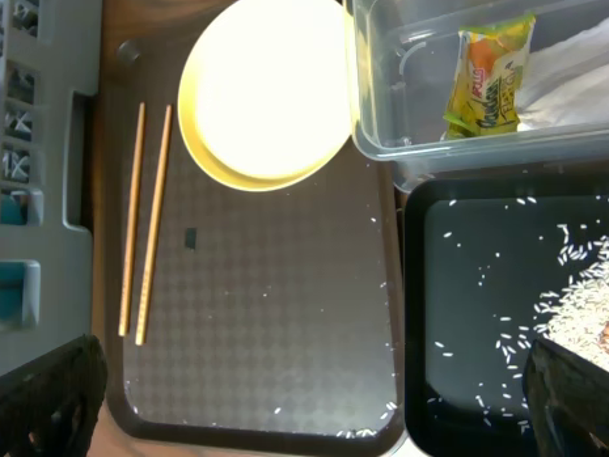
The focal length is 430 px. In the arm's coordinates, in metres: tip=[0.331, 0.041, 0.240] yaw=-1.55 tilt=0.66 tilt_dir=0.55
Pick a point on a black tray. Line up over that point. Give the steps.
Black tray: pixel (453, 307)
Going straight down, the gripper lands at: (430, 305)
Offset right in the image ≈ 0.017 m
Offset up in the image ≈ 0.000 m
Image right, in the arm's axes = (cos(yaw), sin(yaw)) = (cos(-1.55), sin(-1.55)) = (0.021, -1.000)
Image up, in the arm's axes = (-sin(yaw), cos(yaw)) = (1.000, 0.021)
Move = offset right · image right + offset up · image up = 0.017 · (0.021, -1.000) + 0.000 · (1.000, 0.021) = (0.000, -0.017) m
Goal = tip + move = (0.331, 0.041) + (0.000, -0.017) = (0.331, 0.024) m
Distance to move = √(0.000² + (-0.017)²) = 0.017 m
Already lined up (within 0.02 m)? 0.017 < 0.02, so yes
